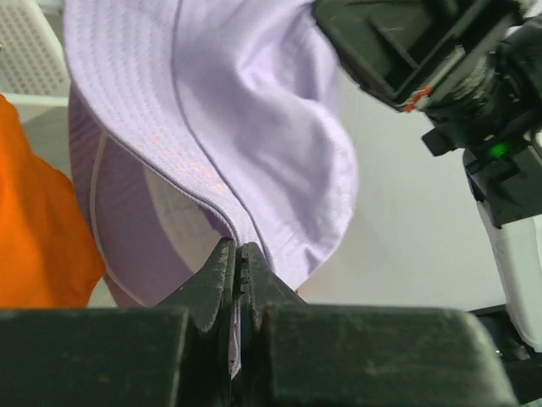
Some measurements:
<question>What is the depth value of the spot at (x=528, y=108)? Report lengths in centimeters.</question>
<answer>30.5</answer>
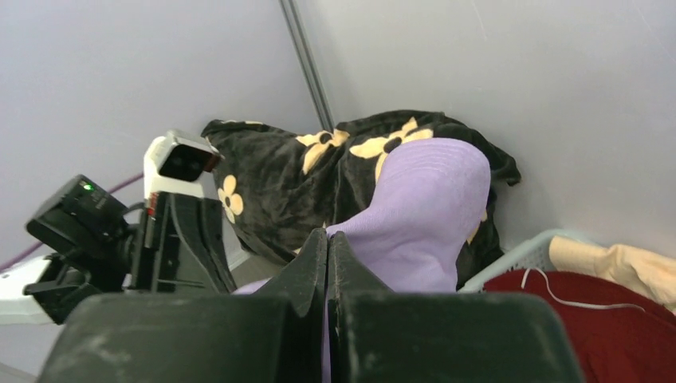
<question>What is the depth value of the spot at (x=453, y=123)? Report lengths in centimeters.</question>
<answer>54.8</answer>
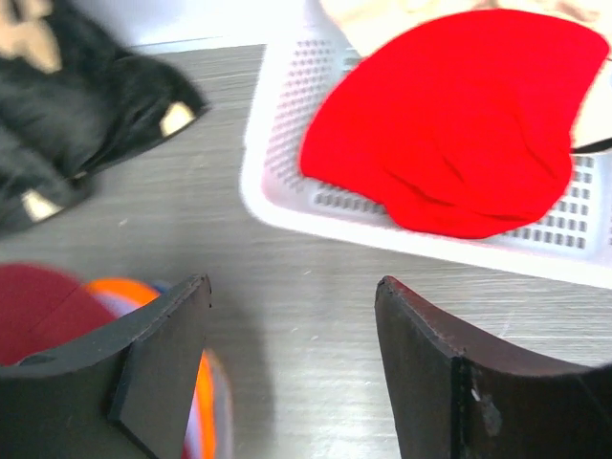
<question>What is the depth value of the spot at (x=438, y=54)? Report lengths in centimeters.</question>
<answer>38.9</answer>
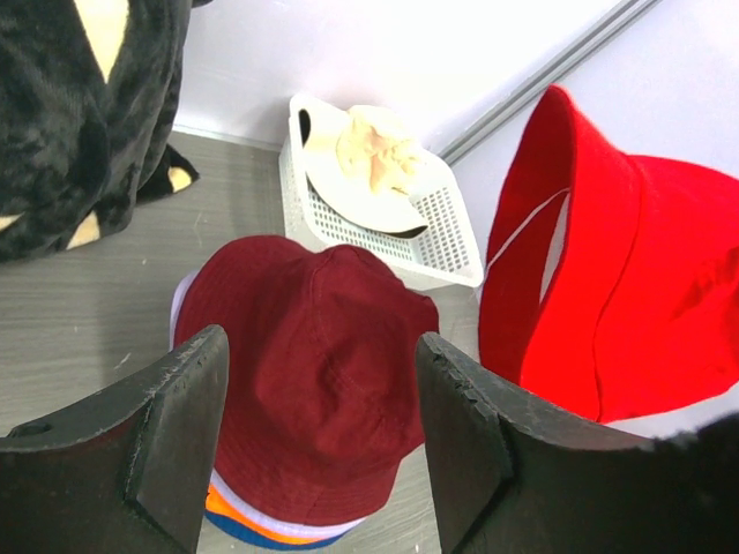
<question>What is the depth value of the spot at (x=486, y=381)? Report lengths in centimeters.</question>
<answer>10.2</answer>
